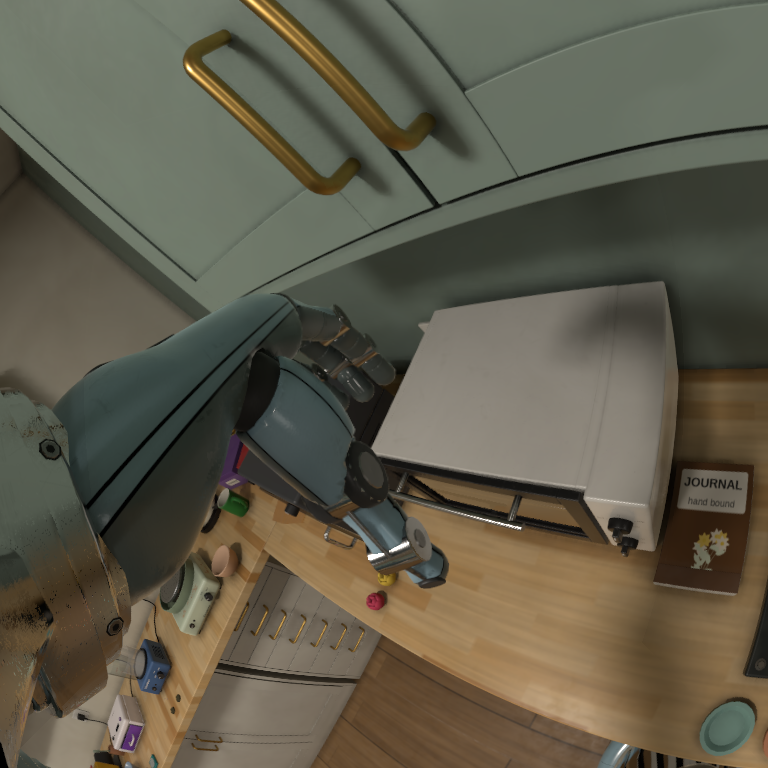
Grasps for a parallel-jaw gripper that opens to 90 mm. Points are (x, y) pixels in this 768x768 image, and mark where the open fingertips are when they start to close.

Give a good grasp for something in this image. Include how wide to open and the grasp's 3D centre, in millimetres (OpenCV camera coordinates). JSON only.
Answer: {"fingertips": [[375, 614], [381, 589]], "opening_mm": 57, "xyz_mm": [-11, 465, 724]}

